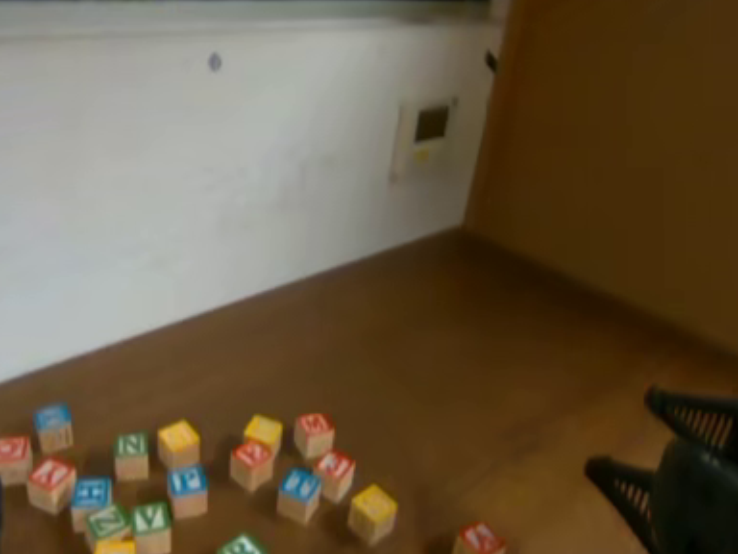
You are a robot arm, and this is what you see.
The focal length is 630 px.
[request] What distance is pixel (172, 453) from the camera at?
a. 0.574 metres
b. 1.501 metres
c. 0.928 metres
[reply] a
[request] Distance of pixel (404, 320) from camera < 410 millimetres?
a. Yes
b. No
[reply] b
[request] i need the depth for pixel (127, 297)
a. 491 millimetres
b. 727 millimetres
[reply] b
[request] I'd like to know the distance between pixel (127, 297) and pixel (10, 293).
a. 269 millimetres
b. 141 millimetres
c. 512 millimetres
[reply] b
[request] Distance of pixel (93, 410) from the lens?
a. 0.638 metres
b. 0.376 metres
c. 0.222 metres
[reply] a
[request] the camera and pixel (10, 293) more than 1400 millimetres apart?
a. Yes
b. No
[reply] b
